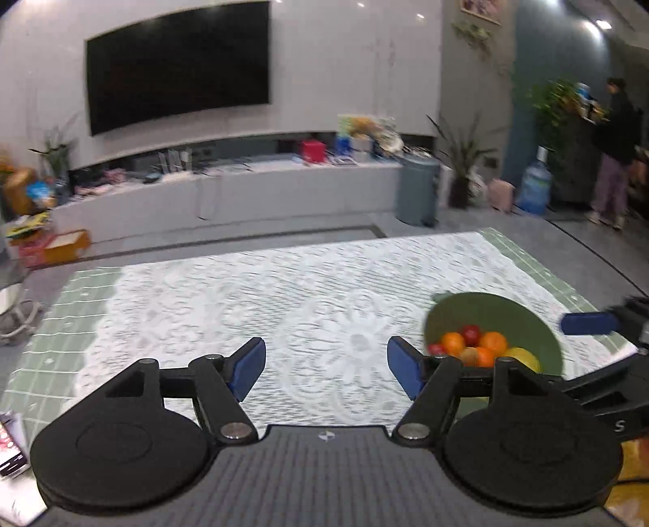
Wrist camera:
Not the pixel distance, the real one: how far is the bowl seen at [491, 311] from the bin seen at [417, 190]? 1.42 meters
quick check: the low cabinet seen at [243, 190] or the bowl seen at [491, 311] closer to cam? the bowl
How far is the green tiled cloth seen at [69, 291] from me, looking through this camera? 0.51 meters
I want to know how far pixel [301, 351] is from the camera. 0.42 meters
Tell me the distance between the camera and the bin seen at [417, 190]. 1.68 meters
At what distance from the camera does pixel [470, 128] appear? 1.95 meters
Give an estimate of the distance between pixel [160, 352] and pixel [314, 76]. 1.82 meters
Which of pixel [120, 216] or the TV seen at [179, 66] is the shorter distance from the camera? the TV seen at [179, 66]
